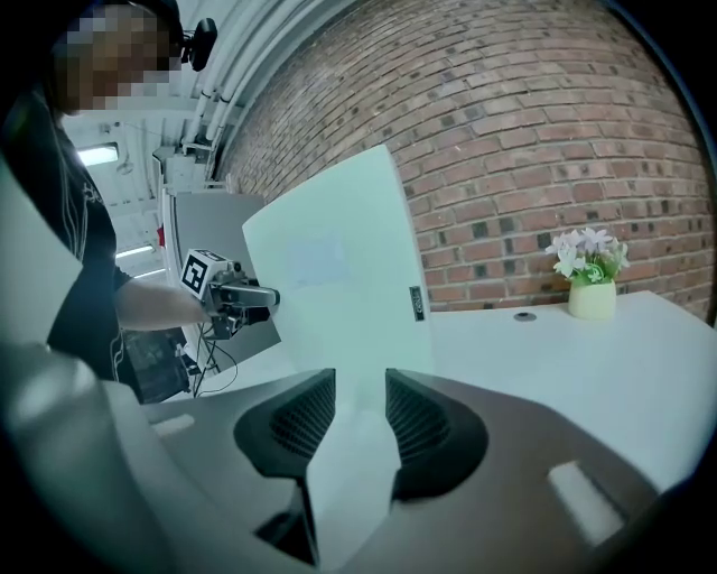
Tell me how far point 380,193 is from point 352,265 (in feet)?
0.26

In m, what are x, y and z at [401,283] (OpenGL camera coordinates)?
(0.045, 0.003, -0.168)

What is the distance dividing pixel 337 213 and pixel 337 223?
0.01 metres

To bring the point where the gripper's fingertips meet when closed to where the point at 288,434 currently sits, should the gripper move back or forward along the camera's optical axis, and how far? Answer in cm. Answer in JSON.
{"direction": "back", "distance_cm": 4.8}

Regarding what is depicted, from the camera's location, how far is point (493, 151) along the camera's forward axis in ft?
1.06

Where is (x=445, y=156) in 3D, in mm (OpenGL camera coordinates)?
(264, 390, -403)

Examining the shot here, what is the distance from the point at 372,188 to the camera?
15.3 cm

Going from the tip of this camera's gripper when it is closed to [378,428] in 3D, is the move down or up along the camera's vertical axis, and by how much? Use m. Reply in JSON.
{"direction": "down", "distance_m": 0.144}

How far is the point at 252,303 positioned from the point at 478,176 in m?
0.62

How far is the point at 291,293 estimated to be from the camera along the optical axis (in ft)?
0.76

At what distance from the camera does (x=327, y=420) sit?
94 mm

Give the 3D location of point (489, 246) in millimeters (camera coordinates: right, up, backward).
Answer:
(378, 115, -410)

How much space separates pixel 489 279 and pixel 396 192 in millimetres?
458

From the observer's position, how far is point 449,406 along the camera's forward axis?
0.195 ft

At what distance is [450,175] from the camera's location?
0.41m

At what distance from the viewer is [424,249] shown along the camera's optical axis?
0.53 m

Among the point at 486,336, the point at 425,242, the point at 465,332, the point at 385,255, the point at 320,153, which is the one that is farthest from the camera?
the point at 320,153

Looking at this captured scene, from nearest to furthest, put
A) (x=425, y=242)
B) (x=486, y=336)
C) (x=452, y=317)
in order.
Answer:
1. (x=486, y=336)
2. (x=452, y=317)
3. (x=425, y=242)

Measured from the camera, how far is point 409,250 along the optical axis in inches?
6.24

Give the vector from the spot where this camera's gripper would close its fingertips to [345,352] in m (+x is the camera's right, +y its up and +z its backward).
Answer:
(-0.009, -0.037, -0.114)

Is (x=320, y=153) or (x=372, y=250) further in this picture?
(x=320, y=153)

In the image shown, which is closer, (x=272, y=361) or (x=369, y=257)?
(x=369, y=257)

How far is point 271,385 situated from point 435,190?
587 mm

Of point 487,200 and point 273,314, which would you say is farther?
point 487,200

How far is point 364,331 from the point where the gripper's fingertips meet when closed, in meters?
0.09

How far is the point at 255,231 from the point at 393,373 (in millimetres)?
258

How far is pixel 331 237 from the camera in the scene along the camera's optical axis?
0.599 ft
